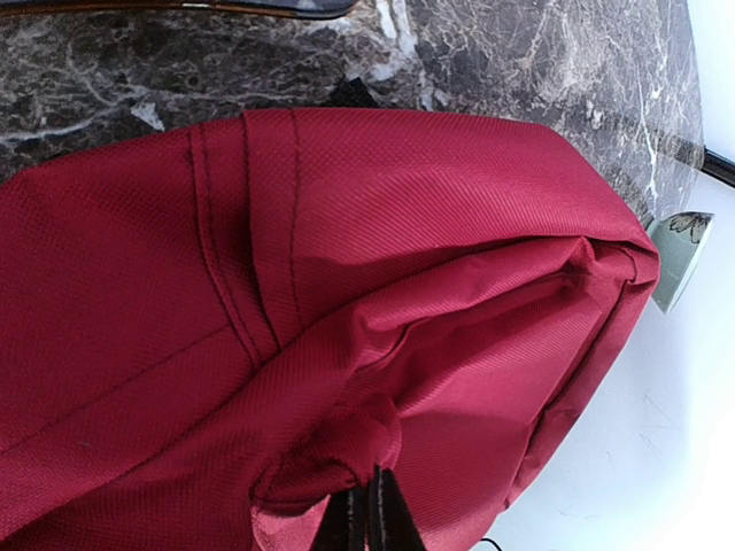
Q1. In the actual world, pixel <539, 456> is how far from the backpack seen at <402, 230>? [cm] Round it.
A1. about 25 centimetres

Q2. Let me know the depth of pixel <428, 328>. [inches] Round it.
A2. about 5 inches

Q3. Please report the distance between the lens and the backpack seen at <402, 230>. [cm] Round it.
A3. about 10 centimetres

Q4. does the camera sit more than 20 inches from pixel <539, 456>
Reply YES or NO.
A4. NO

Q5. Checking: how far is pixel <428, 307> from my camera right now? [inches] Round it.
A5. about 5 inches

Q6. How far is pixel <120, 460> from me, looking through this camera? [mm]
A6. about 76 millimetres

